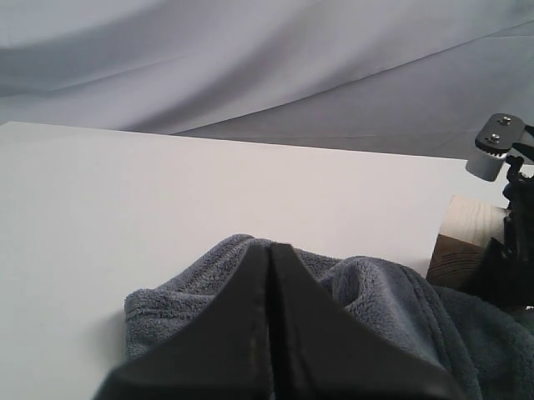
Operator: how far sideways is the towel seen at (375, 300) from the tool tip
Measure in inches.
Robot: Probably 2.9in to the right.
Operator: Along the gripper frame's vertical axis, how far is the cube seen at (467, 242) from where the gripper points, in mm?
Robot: It's 86mm down.
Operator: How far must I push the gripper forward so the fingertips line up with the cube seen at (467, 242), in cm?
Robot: 18.6cm more.
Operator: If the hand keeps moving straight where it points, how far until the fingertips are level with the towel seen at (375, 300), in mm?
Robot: 131mm from the fingertips.
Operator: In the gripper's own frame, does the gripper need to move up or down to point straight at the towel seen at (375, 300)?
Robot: Move the gripper down.
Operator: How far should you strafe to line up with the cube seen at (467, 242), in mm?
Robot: Estimate: 156mm to the right.
